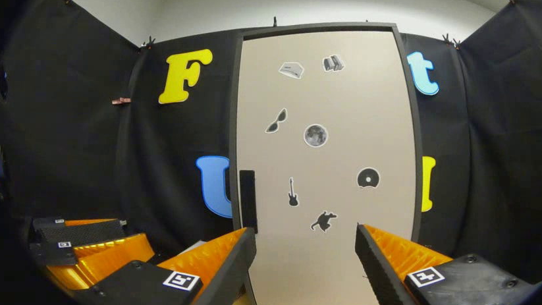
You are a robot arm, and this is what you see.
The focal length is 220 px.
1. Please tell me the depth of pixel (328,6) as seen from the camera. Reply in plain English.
The camera is 118 cm from pixel (328,6).
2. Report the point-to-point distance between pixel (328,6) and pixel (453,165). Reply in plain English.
Roughly 147 cm.
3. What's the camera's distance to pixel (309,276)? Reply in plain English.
38 cm.
